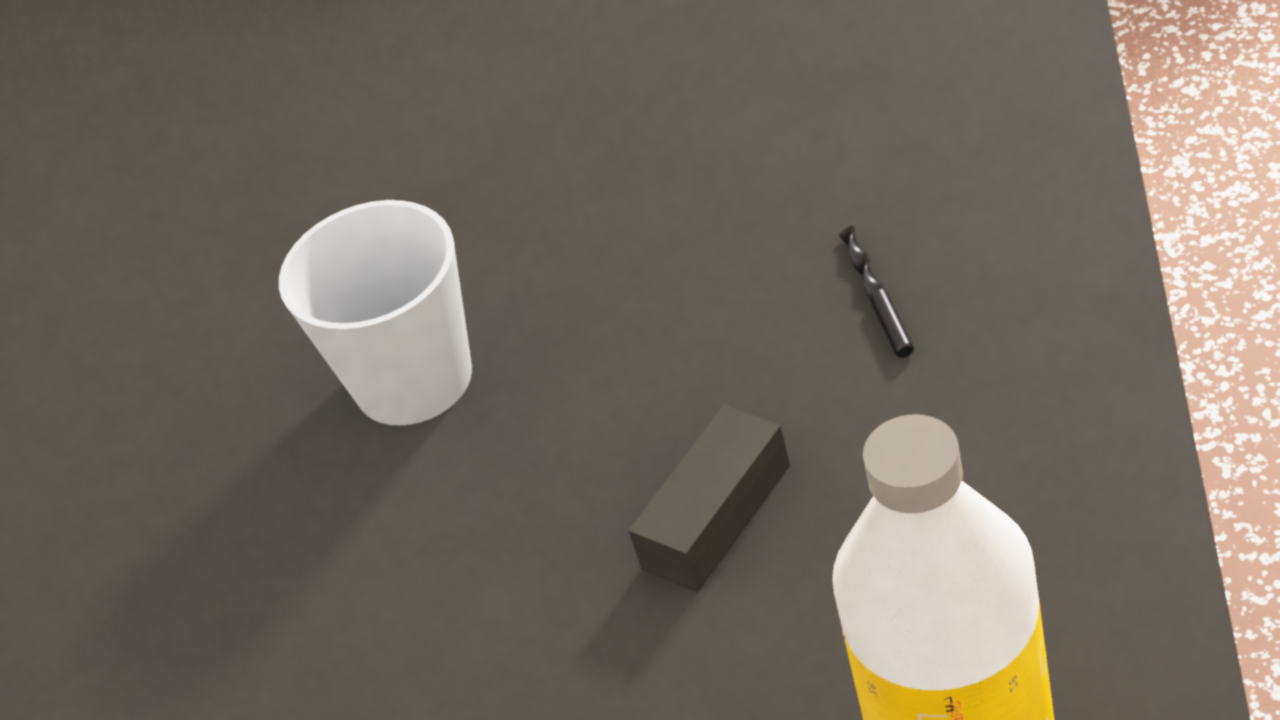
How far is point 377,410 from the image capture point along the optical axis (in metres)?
1.049

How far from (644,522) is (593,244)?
0.683 ft

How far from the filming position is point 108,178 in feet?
4.033

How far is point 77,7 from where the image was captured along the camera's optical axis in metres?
1.349

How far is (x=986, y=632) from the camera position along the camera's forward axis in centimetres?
73.3

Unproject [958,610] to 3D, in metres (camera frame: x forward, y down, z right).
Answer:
(0.728, 0.081, 0.102)

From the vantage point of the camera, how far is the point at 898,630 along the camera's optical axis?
2.409ft

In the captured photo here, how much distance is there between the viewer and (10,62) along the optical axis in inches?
52.12

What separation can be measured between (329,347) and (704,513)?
0.191 metres

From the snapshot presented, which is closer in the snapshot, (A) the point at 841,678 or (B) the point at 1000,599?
(B) the point at 1000,599

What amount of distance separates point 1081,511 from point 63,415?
0.496 m

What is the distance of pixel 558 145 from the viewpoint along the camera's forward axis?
1171mm

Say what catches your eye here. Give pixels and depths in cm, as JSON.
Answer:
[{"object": "cup", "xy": [374, 282], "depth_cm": 106.9}, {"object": "block", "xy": [710, 498], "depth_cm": 95.1}]

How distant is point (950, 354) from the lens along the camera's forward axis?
1016 mm

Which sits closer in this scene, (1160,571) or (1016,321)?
(1160,571)

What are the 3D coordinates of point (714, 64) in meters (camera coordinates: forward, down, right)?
(1.190, -0.155, 0.039)

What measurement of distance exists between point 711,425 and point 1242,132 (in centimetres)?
146.0

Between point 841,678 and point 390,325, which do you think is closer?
point 841,678
